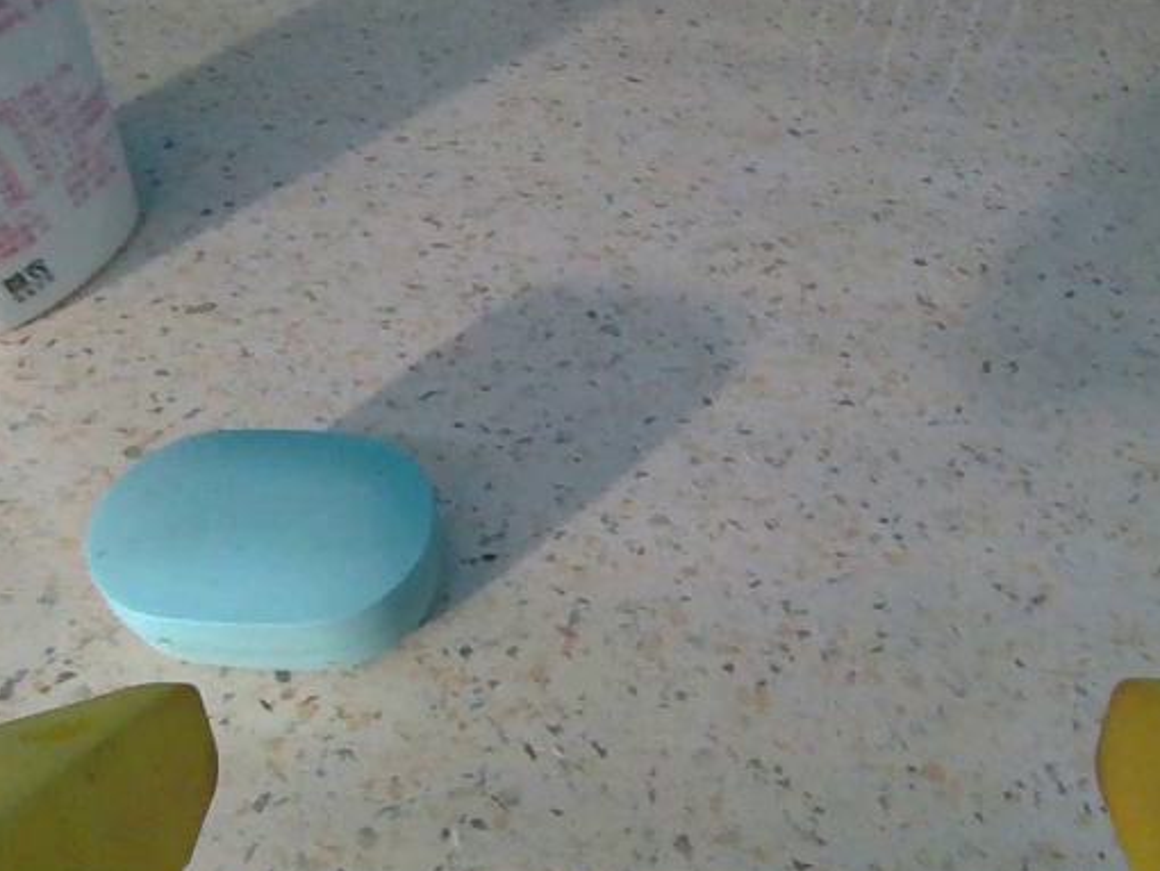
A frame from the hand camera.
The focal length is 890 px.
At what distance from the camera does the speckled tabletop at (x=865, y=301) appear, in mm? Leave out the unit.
235
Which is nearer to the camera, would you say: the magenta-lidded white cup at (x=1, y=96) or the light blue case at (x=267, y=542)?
light blue case
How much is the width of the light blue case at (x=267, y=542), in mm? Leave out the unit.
59
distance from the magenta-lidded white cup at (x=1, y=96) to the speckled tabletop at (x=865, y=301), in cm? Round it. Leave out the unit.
20
